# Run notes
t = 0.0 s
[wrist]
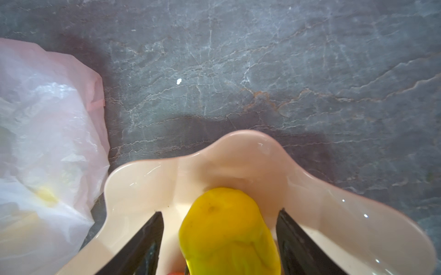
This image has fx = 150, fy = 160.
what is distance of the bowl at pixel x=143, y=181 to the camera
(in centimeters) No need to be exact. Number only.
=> 11
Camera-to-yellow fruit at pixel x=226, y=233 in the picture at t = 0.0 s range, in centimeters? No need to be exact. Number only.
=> 9
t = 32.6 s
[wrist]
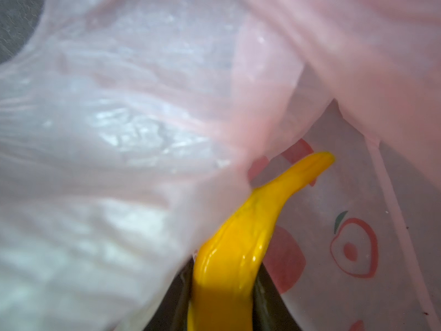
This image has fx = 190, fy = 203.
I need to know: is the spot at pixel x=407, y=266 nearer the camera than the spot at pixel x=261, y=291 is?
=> no
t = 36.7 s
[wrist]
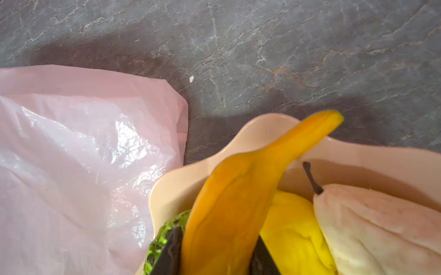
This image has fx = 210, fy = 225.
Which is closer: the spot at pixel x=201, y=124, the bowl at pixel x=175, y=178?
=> bowl at pixel x=175, y=178
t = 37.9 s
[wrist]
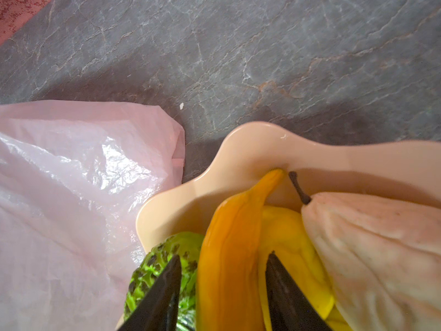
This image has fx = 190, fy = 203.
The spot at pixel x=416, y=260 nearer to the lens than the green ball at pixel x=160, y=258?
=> yes
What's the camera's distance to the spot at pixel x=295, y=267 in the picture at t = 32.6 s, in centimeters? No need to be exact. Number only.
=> 18
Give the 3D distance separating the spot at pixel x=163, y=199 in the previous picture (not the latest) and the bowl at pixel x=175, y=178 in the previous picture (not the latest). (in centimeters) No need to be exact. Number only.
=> 2
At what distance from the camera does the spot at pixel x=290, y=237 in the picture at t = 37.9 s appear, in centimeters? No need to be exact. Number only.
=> 11
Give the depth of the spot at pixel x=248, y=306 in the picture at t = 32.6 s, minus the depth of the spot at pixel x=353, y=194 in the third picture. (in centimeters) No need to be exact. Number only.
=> -5
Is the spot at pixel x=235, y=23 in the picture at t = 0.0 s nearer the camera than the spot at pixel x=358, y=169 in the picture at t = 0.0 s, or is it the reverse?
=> spot at pixel x=358, y=169 in the picture at t = 0.0 s
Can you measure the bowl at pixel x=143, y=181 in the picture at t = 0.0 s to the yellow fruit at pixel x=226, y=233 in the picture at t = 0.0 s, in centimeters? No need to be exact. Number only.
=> 7
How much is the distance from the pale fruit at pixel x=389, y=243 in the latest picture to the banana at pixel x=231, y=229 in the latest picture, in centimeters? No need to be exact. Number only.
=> 6
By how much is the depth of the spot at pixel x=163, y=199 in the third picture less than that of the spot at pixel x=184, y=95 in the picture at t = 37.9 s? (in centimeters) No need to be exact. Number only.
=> 5
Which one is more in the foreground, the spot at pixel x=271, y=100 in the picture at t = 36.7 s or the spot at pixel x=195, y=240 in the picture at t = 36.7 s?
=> spot at pixel x=195, y=240 in the picture at t = 36.7 s
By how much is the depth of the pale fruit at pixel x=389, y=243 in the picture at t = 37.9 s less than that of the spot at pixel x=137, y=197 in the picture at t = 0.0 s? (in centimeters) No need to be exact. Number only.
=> 4
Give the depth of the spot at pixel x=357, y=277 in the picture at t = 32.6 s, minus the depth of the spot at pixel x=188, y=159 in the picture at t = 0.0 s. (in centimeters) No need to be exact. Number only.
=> 6
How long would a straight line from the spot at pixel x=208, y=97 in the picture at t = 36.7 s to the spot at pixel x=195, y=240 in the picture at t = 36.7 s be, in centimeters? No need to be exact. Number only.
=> 17
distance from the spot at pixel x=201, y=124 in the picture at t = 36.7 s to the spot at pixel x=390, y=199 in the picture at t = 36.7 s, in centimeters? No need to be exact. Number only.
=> 16
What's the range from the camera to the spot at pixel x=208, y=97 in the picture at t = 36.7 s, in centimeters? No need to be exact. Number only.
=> 23
